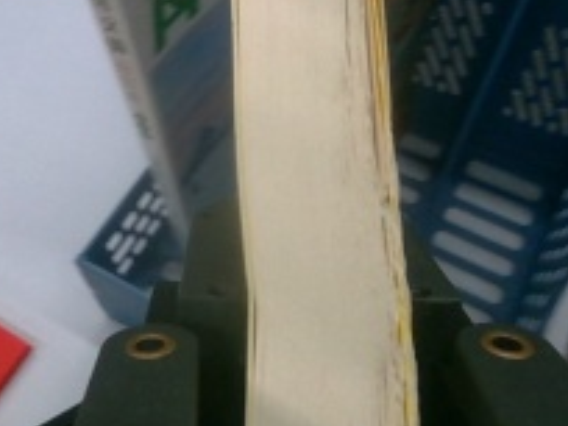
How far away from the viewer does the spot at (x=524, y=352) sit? About 0.072 m.
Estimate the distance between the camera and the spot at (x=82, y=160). About 0.484 m.
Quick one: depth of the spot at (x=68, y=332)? About 0.413 m.
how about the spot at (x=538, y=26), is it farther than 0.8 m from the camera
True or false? False.
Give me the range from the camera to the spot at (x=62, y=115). About 0.506 m.
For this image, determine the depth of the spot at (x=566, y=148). About 0.450 m.
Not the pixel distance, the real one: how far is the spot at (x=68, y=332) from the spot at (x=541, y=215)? About 0.356 m.
